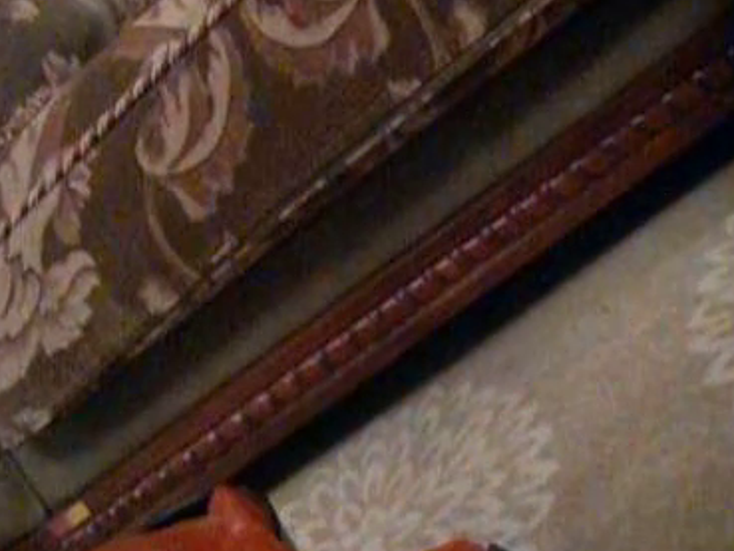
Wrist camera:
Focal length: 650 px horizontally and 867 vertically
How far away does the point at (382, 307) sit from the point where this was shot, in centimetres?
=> 81.3 cm
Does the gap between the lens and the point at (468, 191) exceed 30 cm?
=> yes
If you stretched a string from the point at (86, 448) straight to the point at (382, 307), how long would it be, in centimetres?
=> 41.3 cm
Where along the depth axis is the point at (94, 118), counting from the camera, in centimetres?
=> 72.0 cm
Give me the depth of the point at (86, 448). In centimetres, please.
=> 87.3 cm
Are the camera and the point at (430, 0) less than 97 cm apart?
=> yes
